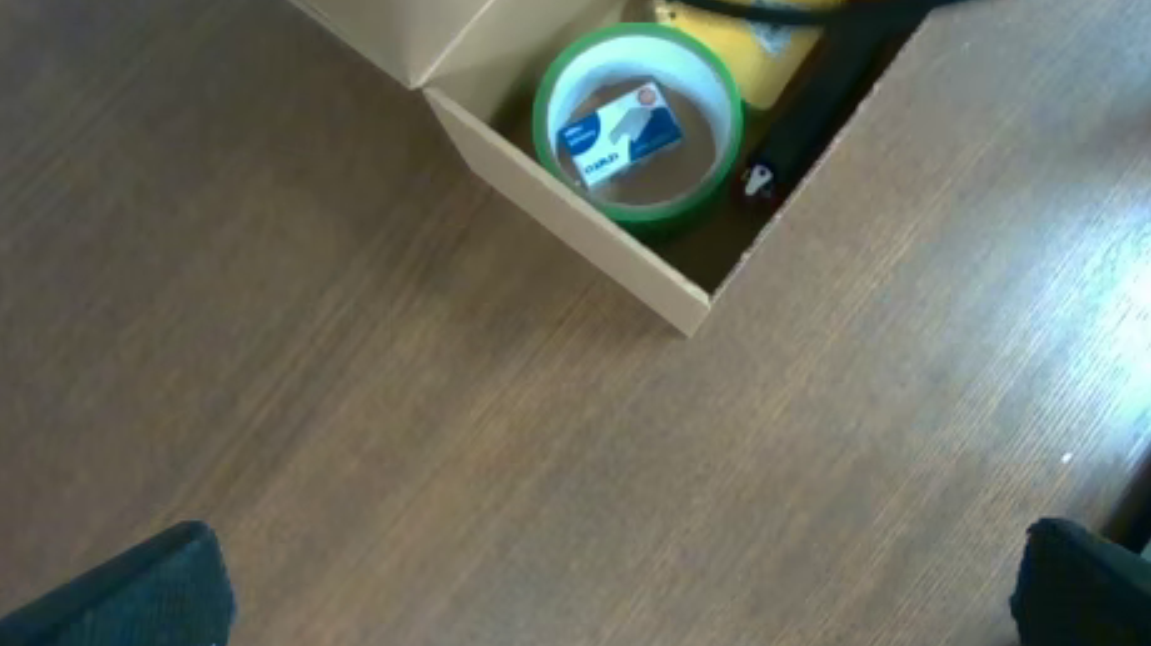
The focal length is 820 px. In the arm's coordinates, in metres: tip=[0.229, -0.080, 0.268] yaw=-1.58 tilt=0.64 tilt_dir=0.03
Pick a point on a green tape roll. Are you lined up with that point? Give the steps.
Green tape roll: pixel (634, 48)
Going straight down, the gripper lands at: (647, 461)
Gap right in the picture ≈ -0.007 m
Gap up in the picture ≈ 0.181 m
Picture right, in the arm's axes = (cos(yaw), sin(yaw)) = (cos(-1.58), sin(-1.58)) = (-0.009, -1.000)
Picture up, in the arm's axes = (-sin(yaw), cos(yaw)) = (1.000, -0.009)
Move = gap right · picture right + gap up · picture up = -0.007 · (-0.009, -1.000) + 0.181 · (1.000, -0.009) = (0.181, 0.005) m
Target = tip + move = (0.229, -0.080) + (0.181, 0.005) = (0.410, -0.075) m
Length of the move = √(0.181² + 0.005²) = 0.181 m
Lined up (within 0.02 m)? 0.181 ≥ 0.02, so no
